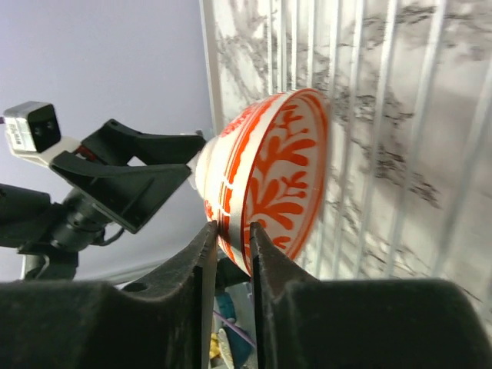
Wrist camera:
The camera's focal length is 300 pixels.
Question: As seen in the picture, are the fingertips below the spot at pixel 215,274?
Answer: no

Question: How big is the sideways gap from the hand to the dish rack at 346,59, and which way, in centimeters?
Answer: 8.2 cm to the right

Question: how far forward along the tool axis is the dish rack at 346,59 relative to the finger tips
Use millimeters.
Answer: 142 mm

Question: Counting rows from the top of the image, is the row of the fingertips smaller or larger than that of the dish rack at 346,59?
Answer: larger

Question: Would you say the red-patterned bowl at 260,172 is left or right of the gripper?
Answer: right

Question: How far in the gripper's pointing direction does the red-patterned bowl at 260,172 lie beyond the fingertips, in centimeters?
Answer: 6.1 cm

